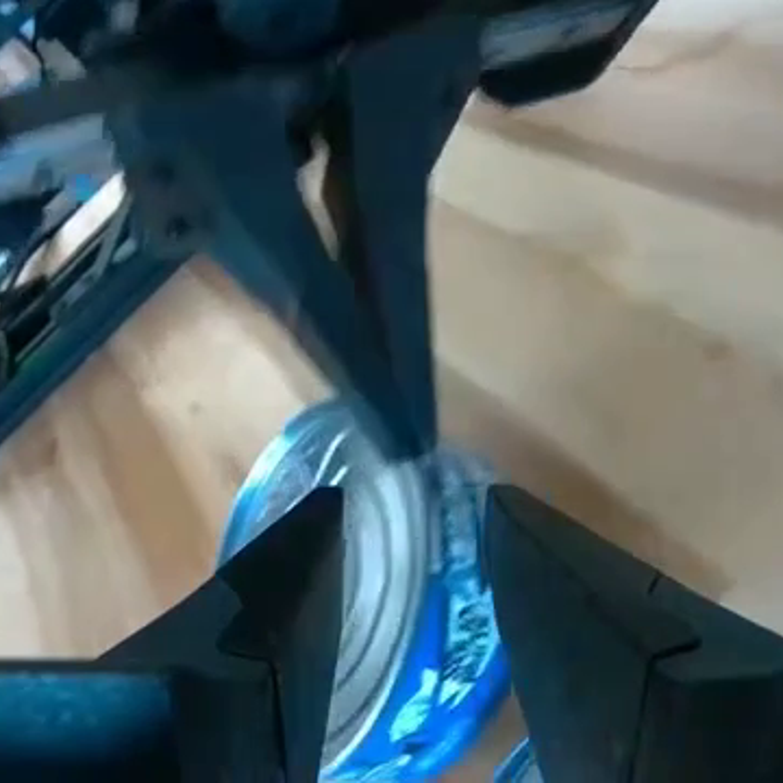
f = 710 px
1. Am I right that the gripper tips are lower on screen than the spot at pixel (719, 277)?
yes
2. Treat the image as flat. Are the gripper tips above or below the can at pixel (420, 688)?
above
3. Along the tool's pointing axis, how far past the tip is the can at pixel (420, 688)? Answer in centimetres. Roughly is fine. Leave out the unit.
1
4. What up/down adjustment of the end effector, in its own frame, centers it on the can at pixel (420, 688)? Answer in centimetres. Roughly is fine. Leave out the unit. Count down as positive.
4
